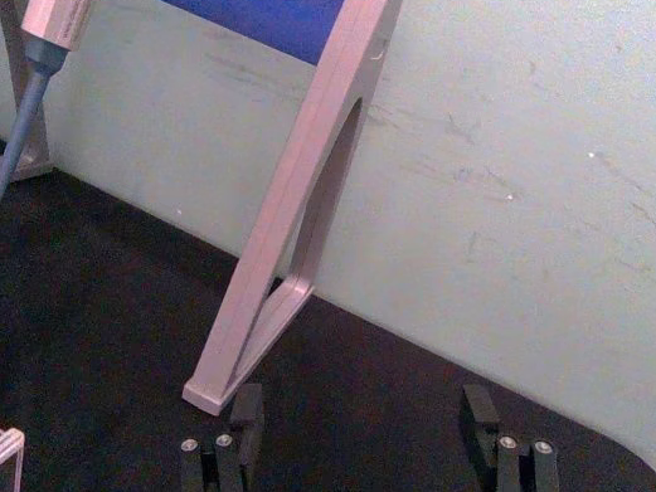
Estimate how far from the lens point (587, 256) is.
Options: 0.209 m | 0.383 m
0.383 m
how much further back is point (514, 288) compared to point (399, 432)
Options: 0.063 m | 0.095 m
0.063 m
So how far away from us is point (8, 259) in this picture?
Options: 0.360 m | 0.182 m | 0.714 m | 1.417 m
0.360 m
